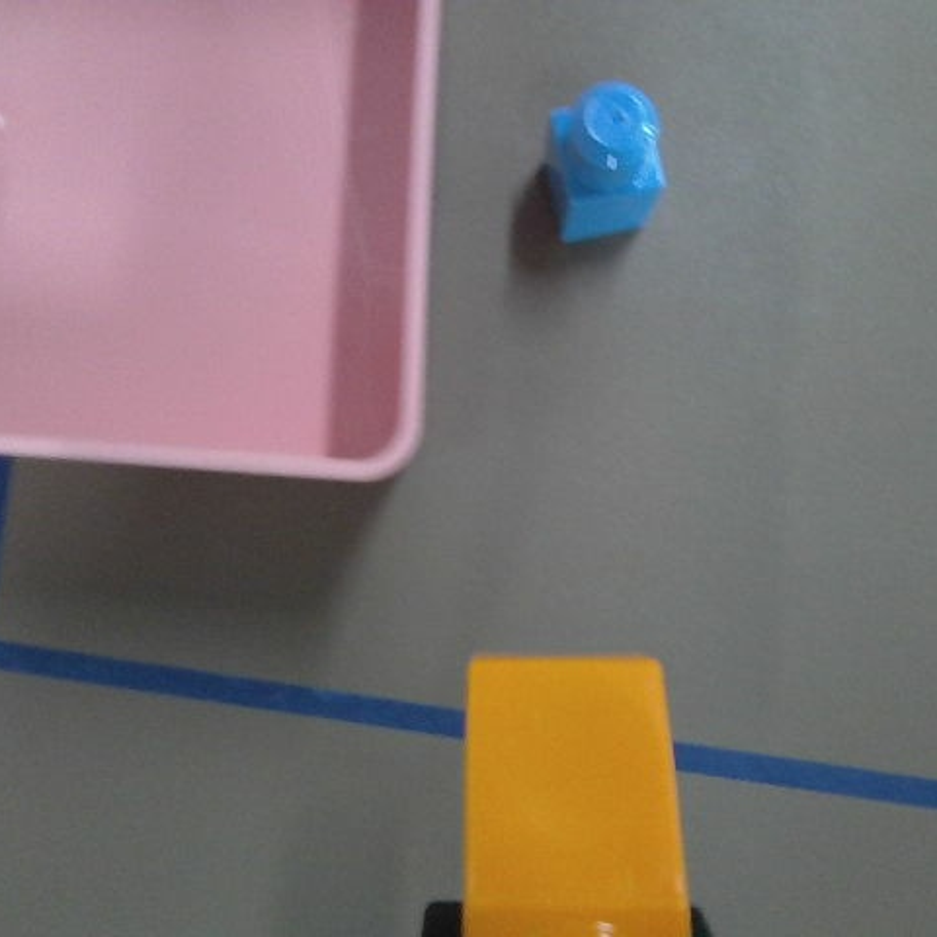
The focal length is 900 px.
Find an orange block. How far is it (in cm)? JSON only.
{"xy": [572, 795], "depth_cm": 14.1}
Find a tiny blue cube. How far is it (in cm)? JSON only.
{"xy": [608, 176], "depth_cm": 28.0}
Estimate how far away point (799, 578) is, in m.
0.315
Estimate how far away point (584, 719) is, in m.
0.147
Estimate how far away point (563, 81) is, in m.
0.328
